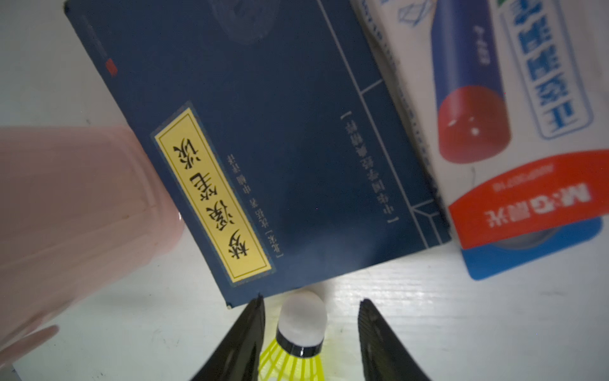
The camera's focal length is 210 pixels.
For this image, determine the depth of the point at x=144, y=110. The camera is separated from the point at x=144, y=110 by 12.0 cm.
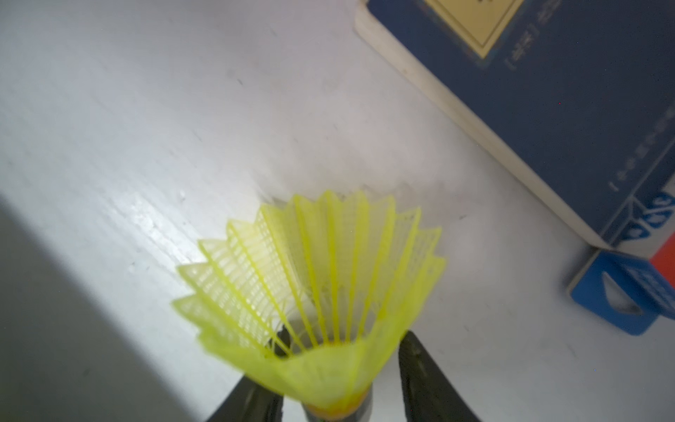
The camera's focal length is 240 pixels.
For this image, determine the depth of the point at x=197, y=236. The camera is separated from the point at x=197, y=236 by 8.9 cm.
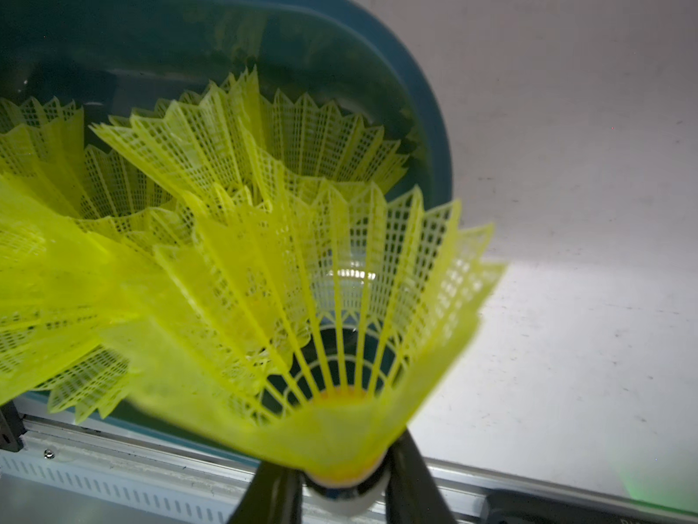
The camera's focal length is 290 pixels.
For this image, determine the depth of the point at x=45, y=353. The camera is separated from the point at x=45, y=353 by 9.8 cm.
